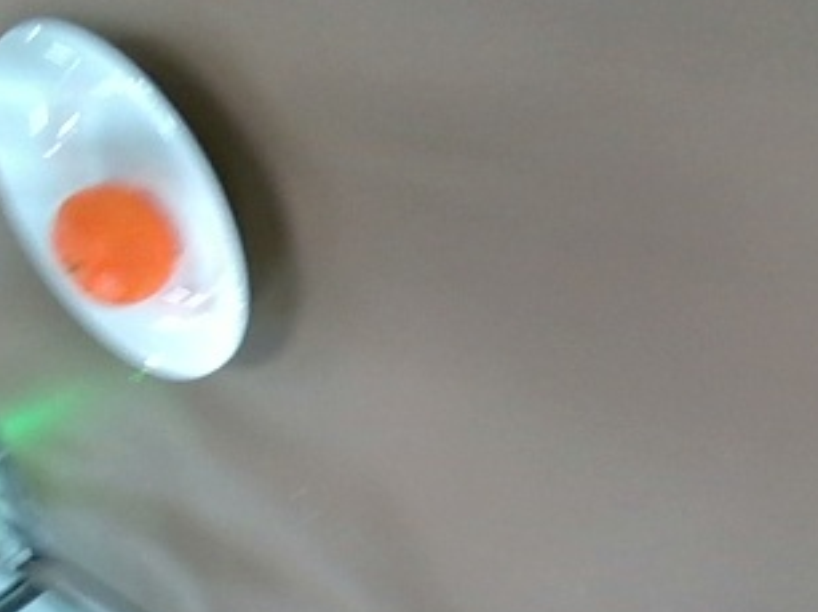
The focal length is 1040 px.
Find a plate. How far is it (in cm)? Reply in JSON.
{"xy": [76, 118], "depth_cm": 63.6}
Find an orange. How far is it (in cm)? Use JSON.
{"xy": [116, 239], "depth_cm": 61.8}
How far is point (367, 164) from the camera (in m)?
0.539
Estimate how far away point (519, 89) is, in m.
0.460
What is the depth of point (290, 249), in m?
0.611
